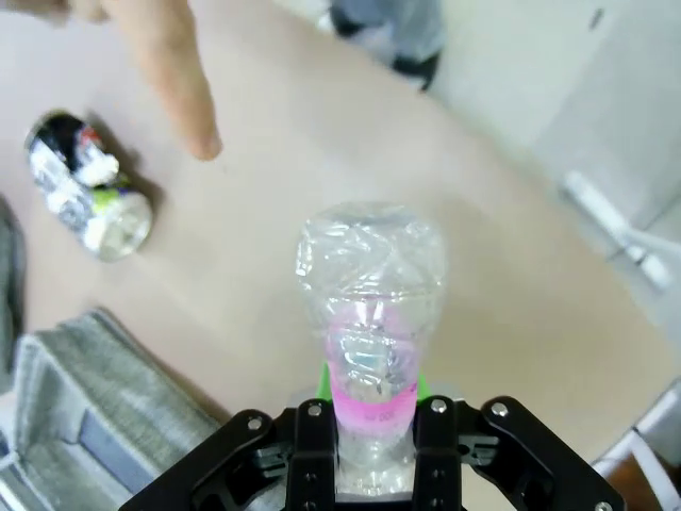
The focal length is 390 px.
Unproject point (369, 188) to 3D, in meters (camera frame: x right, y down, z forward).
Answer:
(0.013, -0.039, 0.195)

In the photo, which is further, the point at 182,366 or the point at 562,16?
the point at 562,16

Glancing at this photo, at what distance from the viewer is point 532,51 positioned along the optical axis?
90.6 cm

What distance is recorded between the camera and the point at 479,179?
0.592 feet

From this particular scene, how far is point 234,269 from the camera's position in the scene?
0.738 ft

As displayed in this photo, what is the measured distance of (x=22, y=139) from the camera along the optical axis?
0.861 feet

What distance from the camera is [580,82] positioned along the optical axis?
890 millimetres

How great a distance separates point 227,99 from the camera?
0.667ft

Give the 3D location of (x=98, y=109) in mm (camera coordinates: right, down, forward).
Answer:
(-181, -115, 230)

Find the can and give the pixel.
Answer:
(85, 202)

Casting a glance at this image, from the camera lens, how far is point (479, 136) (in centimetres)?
17.6

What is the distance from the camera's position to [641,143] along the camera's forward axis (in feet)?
2.86

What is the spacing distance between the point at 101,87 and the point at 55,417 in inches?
12.69

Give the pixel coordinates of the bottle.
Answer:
(367,283)

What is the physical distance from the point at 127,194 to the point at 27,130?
19.6 centimetres

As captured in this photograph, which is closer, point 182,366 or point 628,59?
point 182,366

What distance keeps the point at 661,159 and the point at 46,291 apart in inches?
54.99

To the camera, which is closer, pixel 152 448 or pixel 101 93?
pixel 152 448

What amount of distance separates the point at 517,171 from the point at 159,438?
0.26 metres
